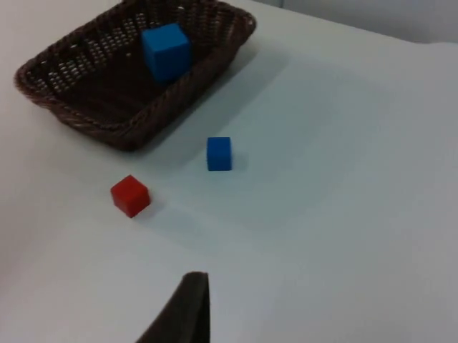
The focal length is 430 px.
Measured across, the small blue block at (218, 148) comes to 28 mm.
